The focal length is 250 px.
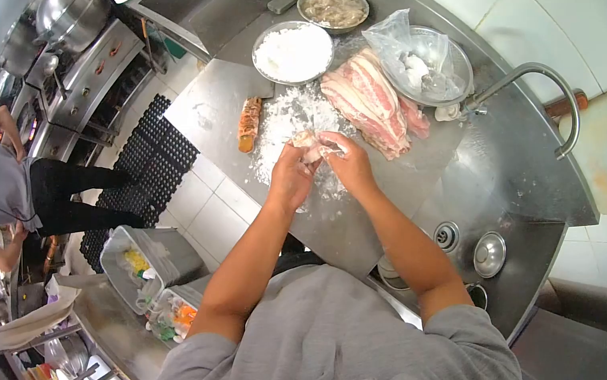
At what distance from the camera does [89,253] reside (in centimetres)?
137.0

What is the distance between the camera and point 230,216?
4.441 feet

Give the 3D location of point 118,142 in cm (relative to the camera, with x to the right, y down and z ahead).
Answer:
(-134.3, -33.2, 138.7)

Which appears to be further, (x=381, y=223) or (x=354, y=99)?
(x=354, y=99)

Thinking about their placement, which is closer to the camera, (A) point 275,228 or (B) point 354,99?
(A) point 275,228

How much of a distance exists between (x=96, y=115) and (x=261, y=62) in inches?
55.26

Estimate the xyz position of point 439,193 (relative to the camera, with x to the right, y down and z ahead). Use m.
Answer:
(0.491, 0.016, 0.791)

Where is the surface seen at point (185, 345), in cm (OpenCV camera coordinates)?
(-14.3, 19.1, 23.1)

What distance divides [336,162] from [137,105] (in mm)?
1651

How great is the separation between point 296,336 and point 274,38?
553mm

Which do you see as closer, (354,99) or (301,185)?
(301,185)

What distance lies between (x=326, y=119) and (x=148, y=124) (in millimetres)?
1474

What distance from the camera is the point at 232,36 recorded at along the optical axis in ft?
1.71

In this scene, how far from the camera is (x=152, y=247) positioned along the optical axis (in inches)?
36.75

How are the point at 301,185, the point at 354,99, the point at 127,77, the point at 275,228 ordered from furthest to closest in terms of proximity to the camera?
1. the point at 127,77
2. the point at 354,99
3. the point at 301,185
4. the point at 275,228

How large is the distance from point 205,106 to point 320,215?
366 mm

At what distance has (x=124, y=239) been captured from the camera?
939 millimetres

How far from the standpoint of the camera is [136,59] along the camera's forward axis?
114.9 cm

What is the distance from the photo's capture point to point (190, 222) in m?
1.34

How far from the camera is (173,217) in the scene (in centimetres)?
135.3

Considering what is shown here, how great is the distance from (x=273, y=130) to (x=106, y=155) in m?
1.67

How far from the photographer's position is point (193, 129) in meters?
0.52

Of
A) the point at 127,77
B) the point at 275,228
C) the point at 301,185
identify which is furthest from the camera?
the point at 127,77
